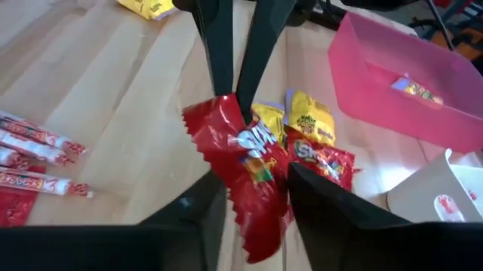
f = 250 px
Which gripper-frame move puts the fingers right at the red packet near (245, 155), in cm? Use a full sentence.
The move that takes the tool tip to the red packet near (245, 155), in its own frame, is 0.9 cm to the left, 1.8 cm up and 1.7 cm back.
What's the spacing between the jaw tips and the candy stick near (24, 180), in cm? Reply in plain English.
Straight-line range from the fingertips to the candy stick near (24, 180): 17.1 cm.
